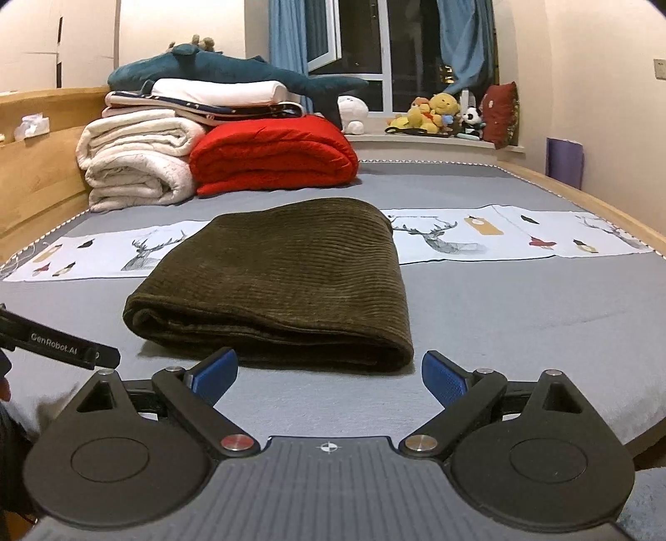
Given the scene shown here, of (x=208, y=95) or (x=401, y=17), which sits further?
(x=401, y=17)

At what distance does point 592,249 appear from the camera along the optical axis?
1.760 ft

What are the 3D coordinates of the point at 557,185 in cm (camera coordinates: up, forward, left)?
(38.5, 98.8, -92.8)

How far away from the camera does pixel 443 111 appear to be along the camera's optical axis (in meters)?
1.52

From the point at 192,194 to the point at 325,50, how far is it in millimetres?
1286

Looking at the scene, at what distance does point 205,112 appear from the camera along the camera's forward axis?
100.2 centimetres

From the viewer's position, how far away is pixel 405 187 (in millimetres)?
1032

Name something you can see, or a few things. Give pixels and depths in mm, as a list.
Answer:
- red quilted blanket (271,154): 982 mm
- teal plush shark (217,69): 1015 mm
- rolled cream fleece blanket (133,167): 957 mm

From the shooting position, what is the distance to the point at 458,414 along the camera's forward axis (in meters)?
0.07

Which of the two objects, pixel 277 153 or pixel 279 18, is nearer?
pixel 277 153

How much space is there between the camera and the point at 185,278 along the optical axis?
0.36m

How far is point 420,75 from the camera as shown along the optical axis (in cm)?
199.6

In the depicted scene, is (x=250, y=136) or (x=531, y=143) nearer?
(x=250, y=136)

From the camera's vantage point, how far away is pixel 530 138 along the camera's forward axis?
1.36 meters

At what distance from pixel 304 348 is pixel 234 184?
0.91 m

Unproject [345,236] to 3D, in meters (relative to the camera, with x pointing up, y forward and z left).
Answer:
(0.058, 0.416, -0.020)

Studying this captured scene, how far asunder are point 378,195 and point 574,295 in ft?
2.17

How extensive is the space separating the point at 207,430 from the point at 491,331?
0.36m
